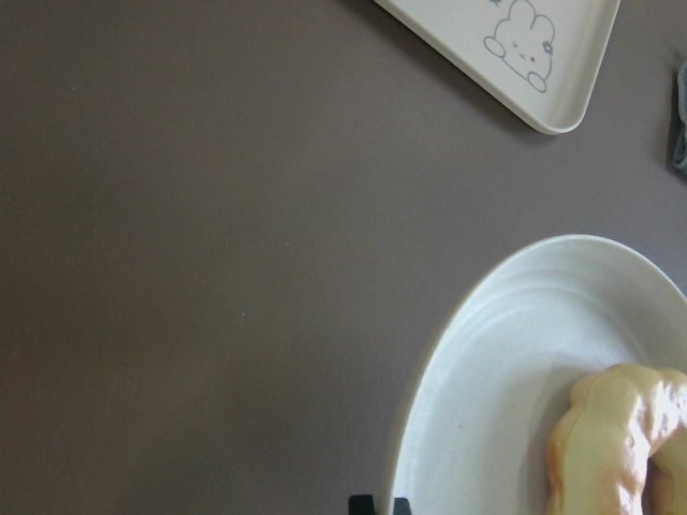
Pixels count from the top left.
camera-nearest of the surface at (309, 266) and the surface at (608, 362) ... the surface at (608, 362)
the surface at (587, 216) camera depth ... 14.0 in
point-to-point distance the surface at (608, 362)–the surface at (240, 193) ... 7.5 in
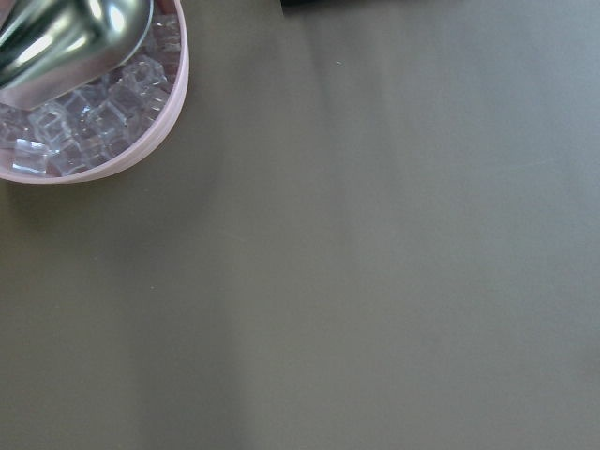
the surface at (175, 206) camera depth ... 15.4 in
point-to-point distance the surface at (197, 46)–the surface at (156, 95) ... 4.0 in
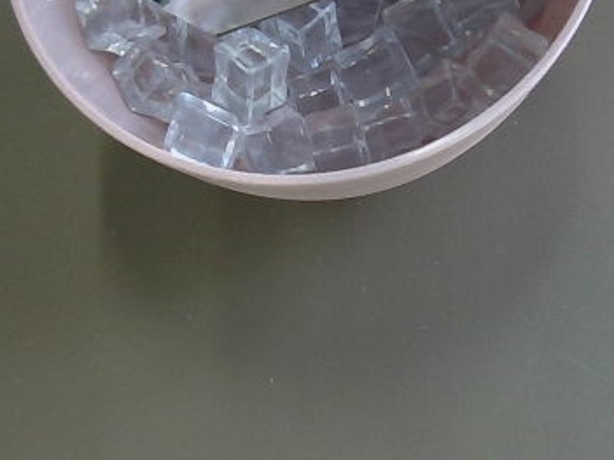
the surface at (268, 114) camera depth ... 11.7 in
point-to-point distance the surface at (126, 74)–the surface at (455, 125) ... 4.8 in
